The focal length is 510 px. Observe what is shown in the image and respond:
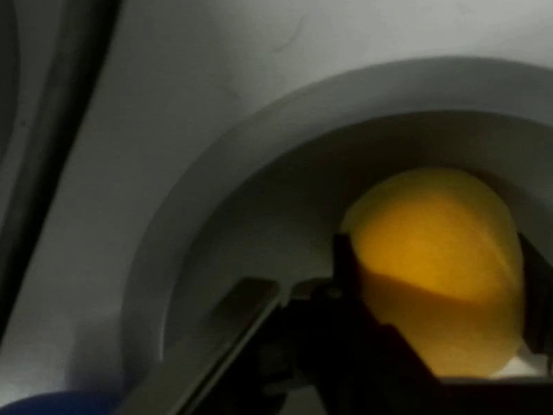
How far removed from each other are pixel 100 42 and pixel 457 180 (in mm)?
87

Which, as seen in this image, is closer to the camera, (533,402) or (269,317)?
(533,402)

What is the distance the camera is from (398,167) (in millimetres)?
122

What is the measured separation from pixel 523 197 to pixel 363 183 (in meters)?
0.040

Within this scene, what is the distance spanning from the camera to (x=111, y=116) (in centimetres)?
12.6

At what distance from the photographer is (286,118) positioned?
11.8 centimetres

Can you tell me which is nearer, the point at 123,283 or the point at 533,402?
the point at 533,402

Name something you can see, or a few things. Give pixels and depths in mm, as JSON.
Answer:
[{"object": "yellow sponge", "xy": [440, 255], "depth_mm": 113}, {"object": "round grey sink", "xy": [455, 85], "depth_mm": 110}]

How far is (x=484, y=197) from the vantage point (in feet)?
0.375

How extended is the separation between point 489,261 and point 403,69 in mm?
48

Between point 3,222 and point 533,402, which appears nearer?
point 533,402

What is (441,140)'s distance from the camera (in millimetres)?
117

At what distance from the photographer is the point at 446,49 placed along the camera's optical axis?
0.109 metres

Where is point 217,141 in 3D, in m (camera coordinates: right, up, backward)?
(-0.014, 0.015, -0.123)

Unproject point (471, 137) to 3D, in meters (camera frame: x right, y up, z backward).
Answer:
(0.046, 0.017, -0.116)

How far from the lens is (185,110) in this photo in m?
0.123

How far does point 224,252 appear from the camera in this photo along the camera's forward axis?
0.134 metres

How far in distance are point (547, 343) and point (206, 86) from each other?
0.098 m
